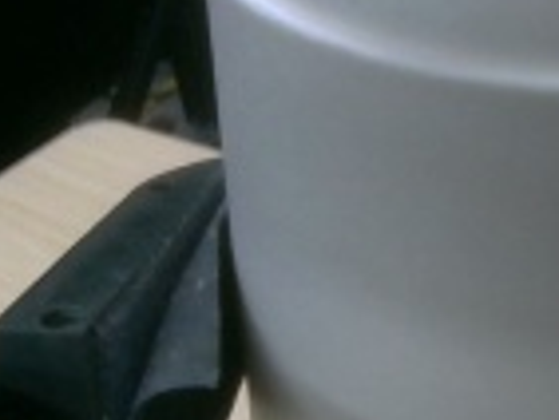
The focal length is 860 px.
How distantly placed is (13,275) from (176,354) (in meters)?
0.46

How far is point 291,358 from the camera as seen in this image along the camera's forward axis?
75mm

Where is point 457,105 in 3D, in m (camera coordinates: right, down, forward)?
(0.011, -0.006, 0.052)

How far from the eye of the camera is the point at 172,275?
8.3 cm

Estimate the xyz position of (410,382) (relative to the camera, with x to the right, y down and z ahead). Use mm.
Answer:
(10, 13, 65)

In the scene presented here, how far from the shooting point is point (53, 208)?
556 millimetres

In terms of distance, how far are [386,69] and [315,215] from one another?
15mm

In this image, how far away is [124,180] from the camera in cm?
56.6

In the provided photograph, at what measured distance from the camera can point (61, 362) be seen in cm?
7.1

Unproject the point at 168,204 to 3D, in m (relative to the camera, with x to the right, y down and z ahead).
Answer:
(-0.010, -0.001, 0.090)

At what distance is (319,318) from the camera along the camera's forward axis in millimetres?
69

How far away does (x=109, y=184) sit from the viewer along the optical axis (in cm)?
56.6

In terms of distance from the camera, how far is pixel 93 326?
0.07 metres

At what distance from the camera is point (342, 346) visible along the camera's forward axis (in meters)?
0.07
